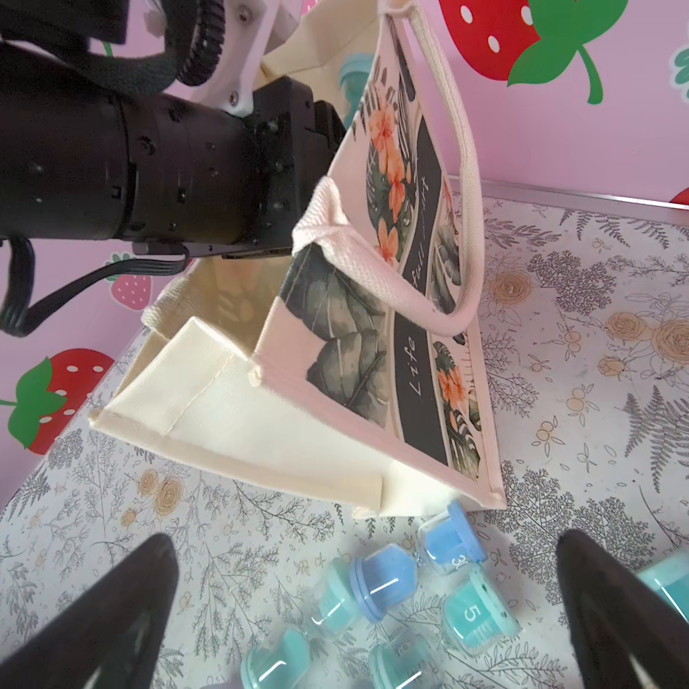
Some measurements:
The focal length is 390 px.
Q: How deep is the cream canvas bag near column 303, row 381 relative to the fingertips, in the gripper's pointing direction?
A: 4.4 centimetres
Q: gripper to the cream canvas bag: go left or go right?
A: Left
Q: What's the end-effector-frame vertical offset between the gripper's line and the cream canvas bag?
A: Up 2.0 centimetres
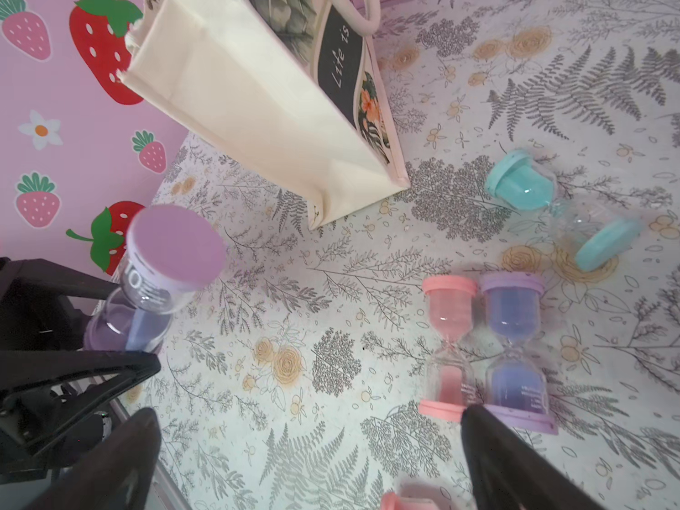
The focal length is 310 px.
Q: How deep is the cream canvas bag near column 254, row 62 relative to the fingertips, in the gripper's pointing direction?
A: 21.2 centimetres
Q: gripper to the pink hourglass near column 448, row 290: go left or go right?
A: Right
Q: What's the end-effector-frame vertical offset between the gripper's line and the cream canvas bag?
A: Up 10.4 centimetres
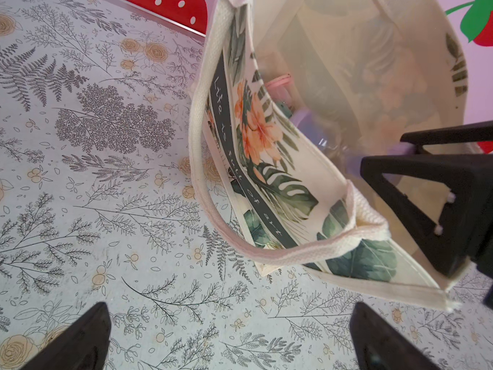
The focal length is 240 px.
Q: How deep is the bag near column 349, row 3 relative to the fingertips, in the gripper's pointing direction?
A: 20.0 centimetres
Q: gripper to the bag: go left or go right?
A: Right
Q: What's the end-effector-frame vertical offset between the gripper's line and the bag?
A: Up 11.6 centimetres
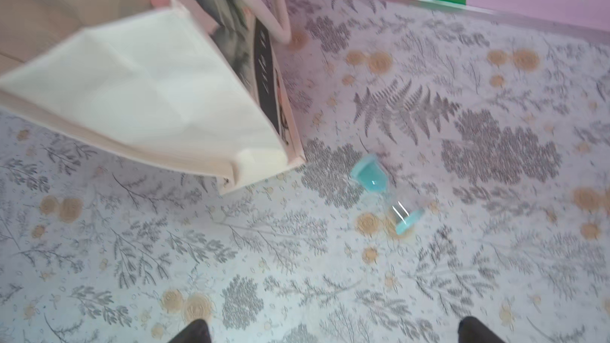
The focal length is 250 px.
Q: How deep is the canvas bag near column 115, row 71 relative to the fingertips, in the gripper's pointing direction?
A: 10.9 centimetres
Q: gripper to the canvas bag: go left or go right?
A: Left
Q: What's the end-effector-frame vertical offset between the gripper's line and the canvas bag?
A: Up 8.0 centimetres
